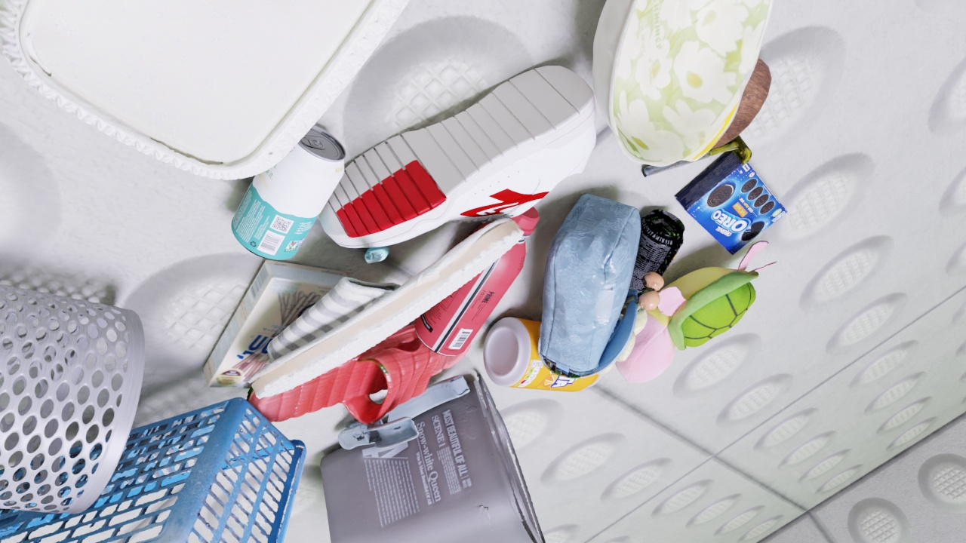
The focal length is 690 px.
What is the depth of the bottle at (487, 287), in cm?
67.8
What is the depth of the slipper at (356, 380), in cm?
72.2
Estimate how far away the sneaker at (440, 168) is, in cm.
57.6
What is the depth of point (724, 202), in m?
0.78
